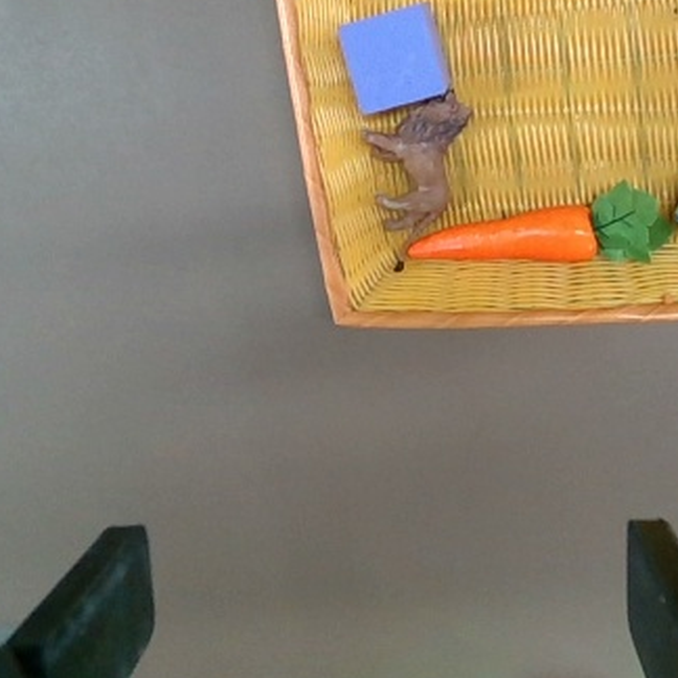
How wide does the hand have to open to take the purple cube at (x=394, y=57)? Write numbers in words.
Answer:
seven centimetres
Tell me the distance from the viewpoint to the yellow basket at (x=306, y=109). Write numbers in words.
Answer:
fifty-five centimetres
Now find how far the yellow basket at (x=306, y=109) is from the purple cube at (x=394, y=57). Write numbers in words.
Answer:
seven centimetres
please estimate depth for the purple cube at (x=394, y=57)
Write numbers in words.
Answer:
fifty-four centimetres
